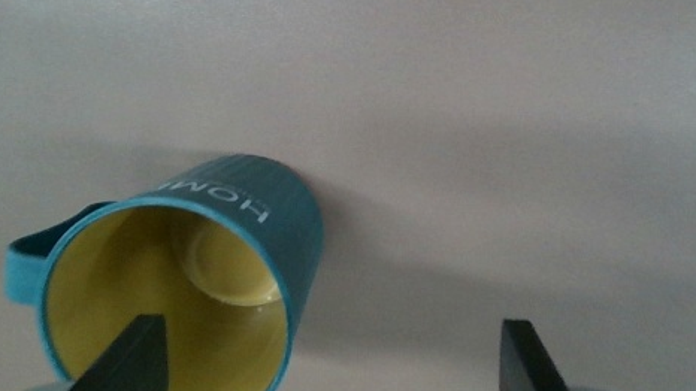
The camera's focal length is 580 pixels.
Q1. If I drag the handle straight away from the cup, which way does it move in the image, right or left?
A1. left

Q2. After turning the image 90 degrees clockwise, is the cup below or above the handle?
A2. below

